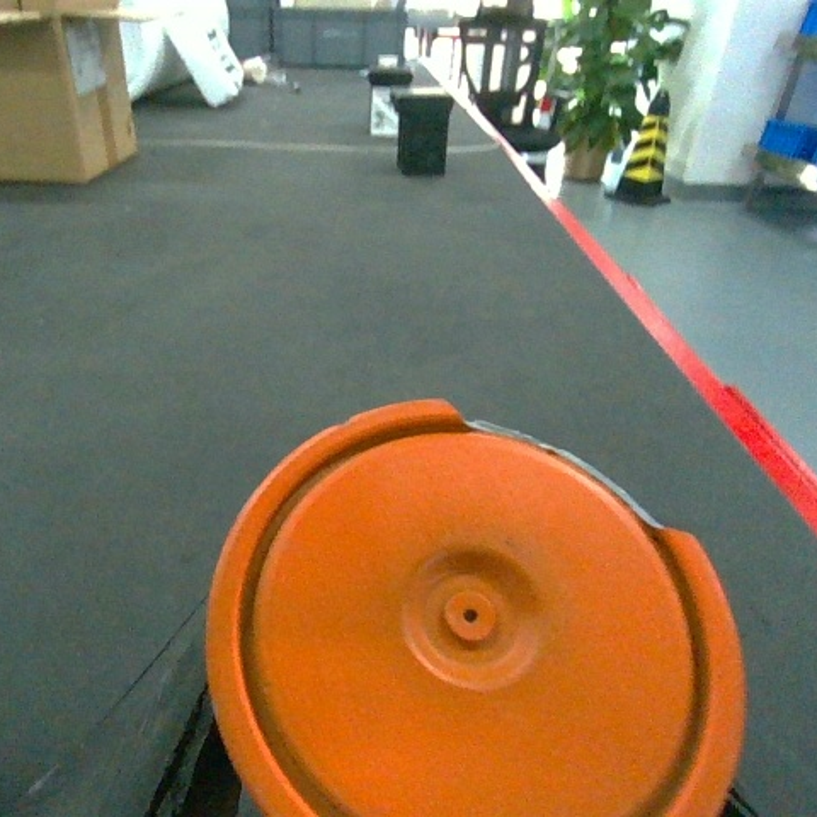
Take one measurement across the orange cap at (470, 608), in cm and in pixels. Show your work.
Real size ≈ 5.0 cm
Edge pixels: (210, 608), (727, 608)
Apparent size = 727 − 210 = 517 px
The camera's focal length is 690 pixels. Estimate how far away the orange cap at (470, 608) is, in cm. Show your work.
Distance from the camera = focal length × real size ÷ apparent size = 690 × 5.0 ÷ 517 = 6.7 cm
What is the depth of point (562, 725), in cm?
6.3
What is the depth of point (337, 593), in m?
0.066
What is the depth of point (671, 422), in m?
0.560
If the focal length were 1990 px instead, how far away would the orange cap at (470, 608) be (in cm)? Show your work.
Distance from the camera = focal length × real size ÷ apparent size = 1990 × 5.0 ÷ 517 = 19.2 cm
